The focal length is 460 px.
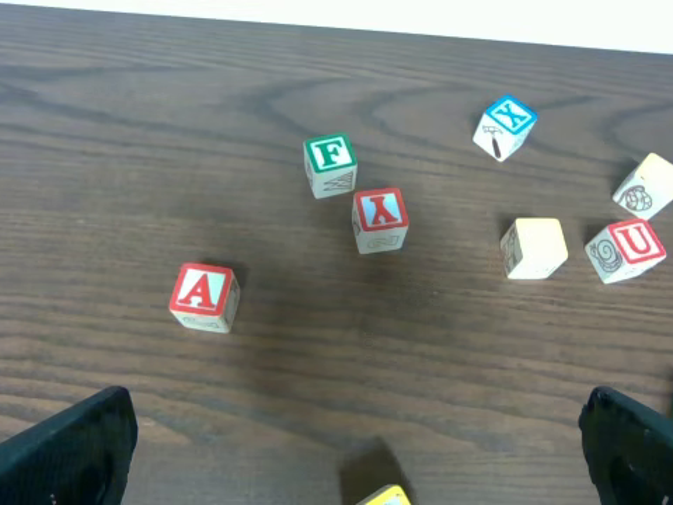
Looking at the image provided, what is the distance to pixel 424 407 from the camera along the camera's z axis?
0.865ft

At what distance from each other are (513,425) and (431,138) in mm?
217

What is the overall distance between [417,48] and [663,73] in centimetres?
23.0

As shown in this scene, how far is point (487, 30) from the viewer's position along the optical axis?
16.17 inches

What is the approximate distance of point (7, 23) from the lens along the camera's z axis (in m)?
0.405

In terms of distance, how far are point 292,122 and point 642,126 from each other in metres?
0.294

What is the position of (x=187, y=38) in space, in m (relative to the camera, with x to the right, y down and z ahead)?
(-0.130, -0.187, 0.403)

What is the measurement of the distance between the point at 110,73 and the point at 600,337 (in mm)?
421

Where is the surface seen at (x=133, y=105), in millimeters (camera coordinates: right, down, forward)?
(-159, -116, 365)

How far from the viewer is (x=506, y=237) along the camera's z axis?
0.304 meters

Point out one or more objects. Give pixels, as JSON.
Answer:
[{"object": "yellow cube", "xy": [383, 494]}]

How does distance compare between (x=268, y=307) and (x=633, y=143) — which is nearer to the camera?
(x=268, y=307)

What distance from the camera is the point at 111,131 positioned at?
35.2 cm

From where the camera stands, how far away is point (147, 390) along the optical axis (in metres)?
0.265

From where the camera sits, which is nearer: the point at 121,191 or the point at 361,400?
the point at 361,400

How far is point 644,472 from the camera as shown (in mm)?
71

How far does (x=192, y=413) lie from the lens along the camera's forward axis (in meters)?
0.259

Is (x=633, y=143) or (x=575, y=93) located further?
(x=575, y=93)
